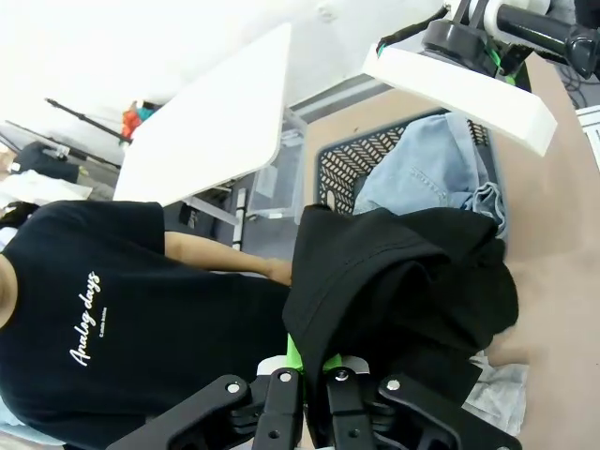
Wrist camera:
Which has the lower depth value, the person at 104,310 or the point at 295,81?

The person at 104,310

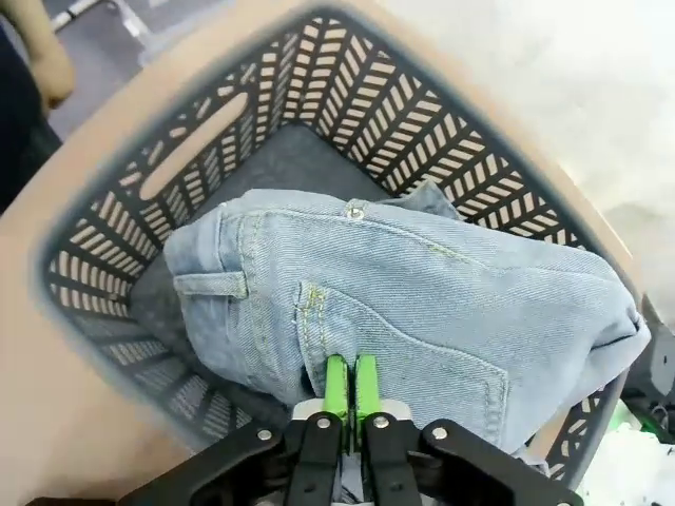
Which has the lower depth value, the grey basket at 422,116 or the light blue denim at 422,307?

The light blue denim

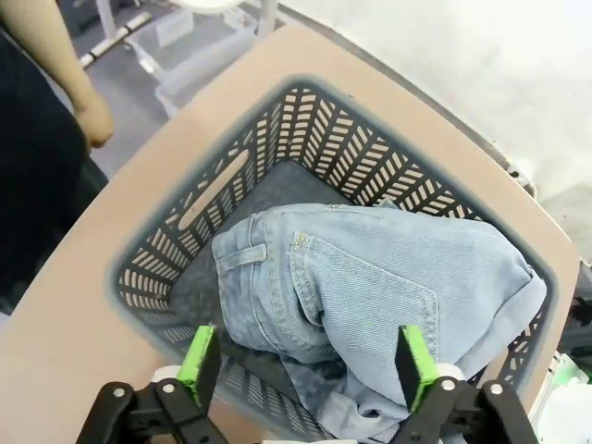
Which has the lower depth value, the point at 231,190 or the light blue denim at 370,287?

The light blue denim at 370,287

